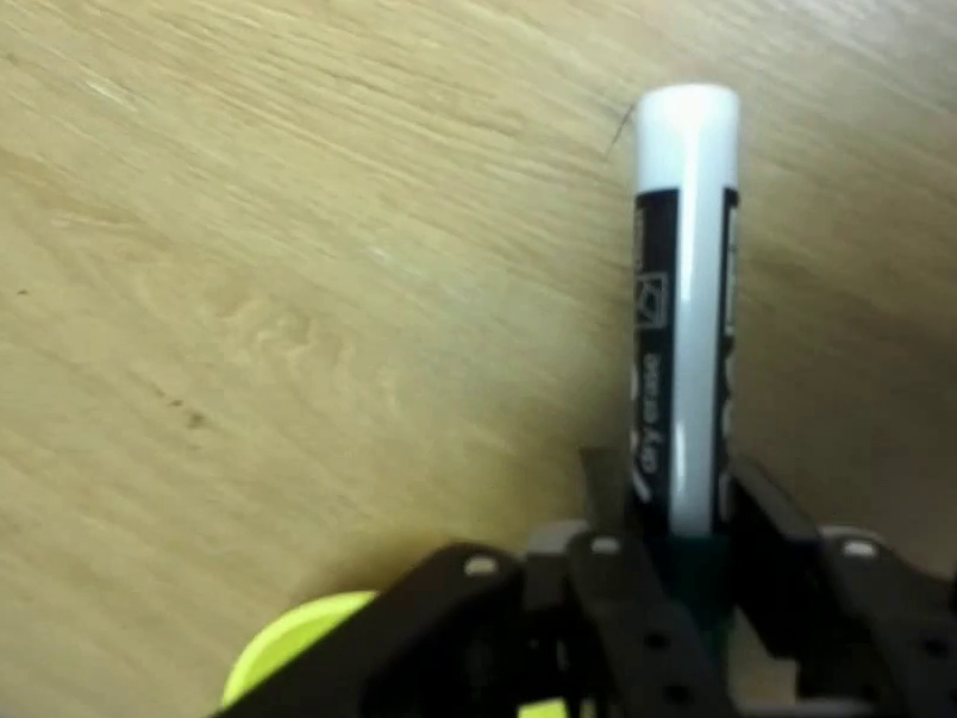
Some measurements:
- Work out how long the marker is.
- about 7.5cm
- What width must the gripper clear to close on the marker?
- about 1.6cm
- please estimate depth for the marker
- about 14.1cm
